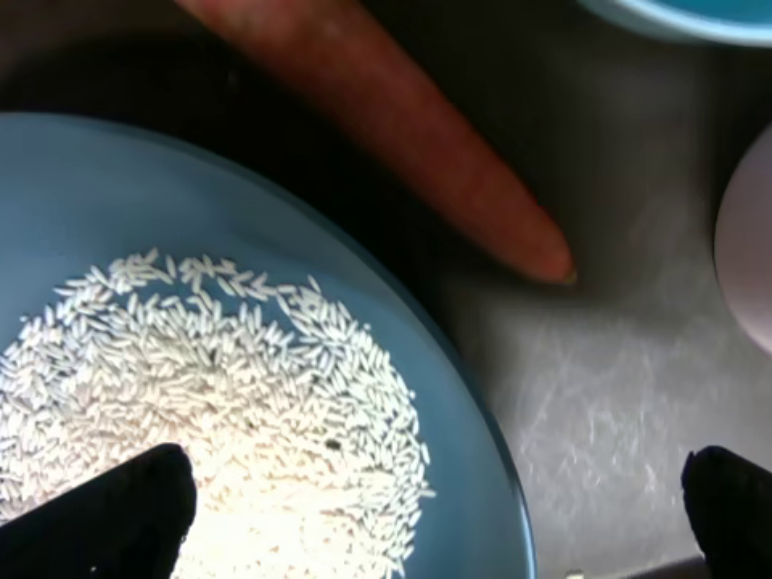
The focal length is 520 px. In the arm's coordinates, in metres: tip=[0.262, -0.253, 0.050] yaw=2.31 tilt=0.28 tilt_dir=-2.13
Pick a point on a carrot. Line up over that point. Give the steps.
Carrot: at (317, 41)
Where the gripper would land: (449, 383)
Error right in the picture ≈ -0.029 m
Error up in the picture ≈ 0.084 m
Picture right, in the arm's axes = (cos(yaw), sin(yaw)) = (cos(2.31), sin(2.31)) = (-0.674, 0.739)
Picture up, in the arm's axes = (-sin(yaw), cos(yaw)) = (-0.739, -0.674)
Move = error right · picture right + error up · picture up = -0.029 · (-0.674, 0.739) + 0.084 · (-0.739, -0.674) = (-0.043, -0.078) m
Target = tip + move = (0.262, -0.253) + (-0.043, -0.078) = (0.219, -0.331) m
Length of the move = √((-0.043)² + (-0.078)²) = 0.089 m
Lined up before moving (within 0.02 m)? 0.089 ≥ 0.02, so no
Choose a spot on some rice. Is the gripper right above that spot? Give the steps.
Rice: at (142, 369)
Where the gripper would land: (449, 383)
Error right in the picture ≈ -0.093 m
Error up in the picture ≈ -0.002 m
Picture right, in the arm's axes = (cos(yaw), sin(yaw)) = (cos(2.31), sin(2.31)) = (-0.674, 0.739)
Picture up, in the arm's axes = (-sin(yaw), cos(yaw)) = (-0.739, -0.674)
Move = error right · picture right + error up · picture up = -0.093 · (-0.674, 0.739) + (-0.002) · (-0.739, -0.674) = (0.064, -0.067) m
Target = tip + move = (0.262, -0.253) + (0.064, -0.067) = (0.326, -0.320) m
Length of the move = √(0.064² + (-0.067)²) = 0.093 m
Lined up (within 0.02 m)? 0.093 ≥ 0.02, so no
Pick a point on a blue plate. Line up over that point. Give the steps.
Blue plate: at (57, 193)
Where the gripper would land: (449, 383)
Error right in the picture ≈ -0.101 m
Error up in the picture ≈ 0.050 m
Picture right, in the arm's axes = (cos(yaw), sin(yaw)) = (cos(2.31), sin(2.31)) = (-0.674, 0.739)
Picture up, in the arm's axes = (-sin(yaw), cos(yaw)) = (-0.739, -0.674)
Move = error right · picture right + error up · picture up = -0.101 · (-0.674, 0.739) + 0.050 · (-0.739, -0.674) = (0.031, -0.108) m
Target = tip + move = (0.262, -0.253) + (0.031, -0.108) = (0.293, -0.361) m
Length of the move = √(0.031² + (-0.108)²) = 0.112 m
Lined up before moving (within 0.02 m)? 0.112 ≥ 0.02, so no
